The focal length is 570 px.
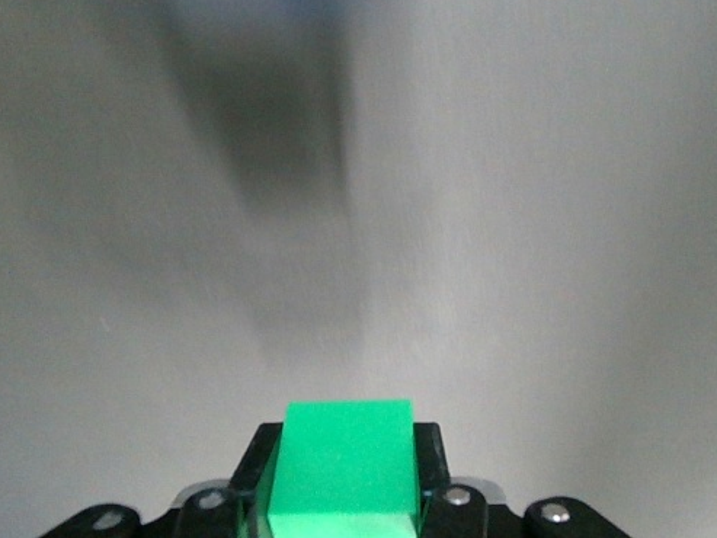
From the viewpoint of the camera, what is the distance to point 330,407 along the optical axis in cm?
15.4

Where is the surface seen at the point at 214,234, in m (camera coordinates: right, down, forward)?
(-0.052, -0.012, 0.206)

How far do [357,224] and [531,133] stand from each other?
2.66 inches

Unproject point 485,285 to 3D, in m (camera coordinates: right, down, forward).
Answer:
(0.051, 0.007, 0.223)

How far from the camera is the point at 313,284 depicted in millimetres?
221

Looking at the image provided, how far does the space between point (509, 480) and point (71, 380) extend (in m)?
0.230

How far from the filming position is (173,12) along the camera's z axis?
159mm

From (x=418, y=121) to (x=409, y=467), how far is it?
10.5cm

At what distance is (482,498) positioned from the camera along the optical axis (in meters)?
0.116

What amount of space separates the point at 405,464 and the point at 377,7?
12.4cm

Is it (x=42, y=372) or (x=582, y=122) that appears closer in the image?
(x=582, y=122)

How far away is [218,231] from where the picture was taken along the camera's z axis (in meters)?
0.205

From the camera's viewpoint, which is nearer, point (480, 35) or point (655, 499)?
point (480, 35)

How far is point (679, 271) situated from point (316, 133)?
15.5 cm

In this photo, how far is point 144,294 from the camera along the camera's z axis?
222 mm

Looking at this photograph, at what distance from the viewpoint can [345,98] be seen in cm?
17.5

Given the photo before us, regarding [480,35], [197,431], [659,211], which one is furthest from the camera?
[197,431]

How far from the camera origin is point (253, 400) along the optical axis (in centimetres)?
26.4

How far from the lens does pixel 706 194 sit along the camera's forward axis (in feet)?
0.648

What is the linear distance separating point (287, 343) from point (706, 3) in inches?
7.47

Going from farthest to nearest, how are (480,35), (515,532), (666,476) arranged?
(666,476) → (480,35) → (515,532)

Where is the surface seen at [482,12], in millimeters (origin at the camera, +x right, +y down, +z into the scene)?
(35, -74, 159)

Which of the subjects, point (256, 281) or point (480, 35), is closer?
point (480, 35)
